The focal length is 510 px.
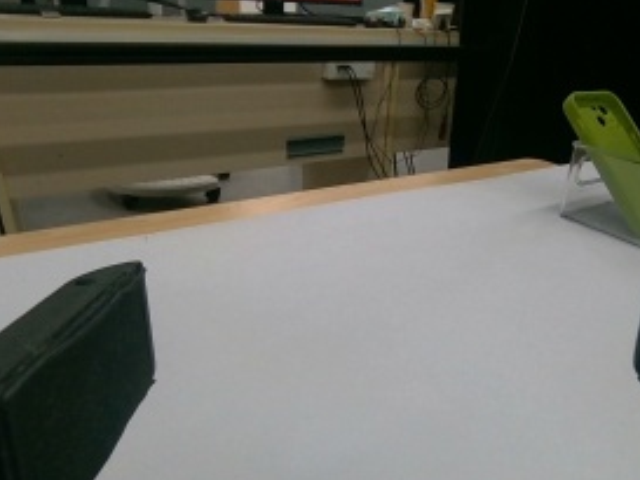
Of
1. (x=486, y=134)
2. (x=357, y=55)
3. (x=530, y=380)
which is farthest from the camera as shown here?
(x=486, y=134)

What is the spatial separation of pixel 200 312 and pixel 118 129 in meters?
1.19

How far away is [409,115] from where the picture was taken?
174.2 cm

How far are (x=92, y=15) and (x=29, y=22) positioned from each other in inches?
11.63

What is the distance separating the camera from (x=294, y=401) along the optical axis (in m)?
0.25

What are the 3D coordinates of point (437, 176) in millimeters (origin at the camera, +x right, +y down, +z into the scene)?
(155, -83, 669)

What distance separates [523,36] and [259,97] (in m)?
0.75

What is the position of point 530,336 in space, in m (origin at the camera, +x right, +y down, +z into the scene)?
(0.128, 0.058, 0.303)

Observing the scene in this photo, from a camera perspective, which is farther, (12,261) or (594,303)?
(12,261)

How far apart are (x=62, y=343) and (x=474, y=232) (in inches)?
16.47

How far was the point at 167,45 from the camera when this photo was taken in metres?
1.03

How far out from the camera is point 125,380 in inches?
3.28

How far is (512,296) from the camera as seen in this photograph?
1.142 feet

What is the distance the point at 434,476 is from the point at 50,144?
4.439 feet

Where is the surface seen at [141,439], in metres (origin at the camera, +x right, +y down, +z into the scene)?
(-0.078, 0.087, 0.223)

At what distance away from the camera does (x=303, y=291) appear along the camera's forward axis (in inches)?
13.59

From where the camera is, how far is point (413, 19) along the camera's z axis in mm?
1859

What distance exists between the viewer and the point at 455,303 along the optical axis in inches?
13.29

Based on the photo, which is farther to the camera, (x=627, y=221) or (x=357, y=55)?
(x=357, y=55)

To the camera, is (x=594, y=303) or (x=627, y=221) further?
(x=627, y=221)

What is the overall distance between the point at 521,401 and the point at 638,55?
3.645 ft

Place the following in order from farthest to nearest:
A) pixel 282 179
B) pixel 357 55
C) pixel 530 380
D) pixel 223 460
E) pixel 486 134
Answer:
pixel 282 179 > pixel 486 134 > pixel 357 55 > pixel 530 380 > pixel 223 460

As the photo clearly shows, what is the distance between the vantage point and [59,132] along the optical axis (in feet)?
4.26
